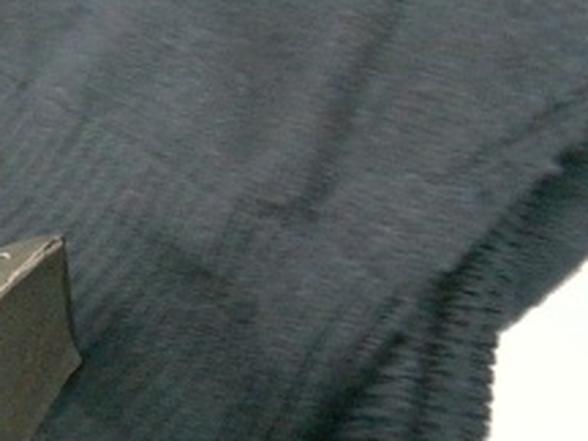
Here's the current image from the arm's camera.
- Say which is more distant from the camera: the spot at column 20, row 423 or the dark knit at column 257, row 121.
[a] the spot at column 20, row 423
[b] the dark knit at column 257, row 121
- b
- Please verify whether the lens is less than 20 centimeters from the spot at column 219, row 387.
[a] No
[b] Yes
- b
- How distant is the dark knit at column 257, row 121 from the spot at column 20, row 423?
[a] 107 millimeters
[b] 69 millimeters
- b
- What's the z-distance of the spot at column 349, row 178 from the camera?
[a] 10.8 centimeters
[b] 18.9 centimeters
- a
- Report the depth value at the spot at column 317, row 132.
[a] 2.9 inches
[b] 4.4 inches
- b
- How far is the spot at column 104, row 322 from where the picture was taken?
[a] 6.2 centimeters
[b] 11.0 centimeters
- b
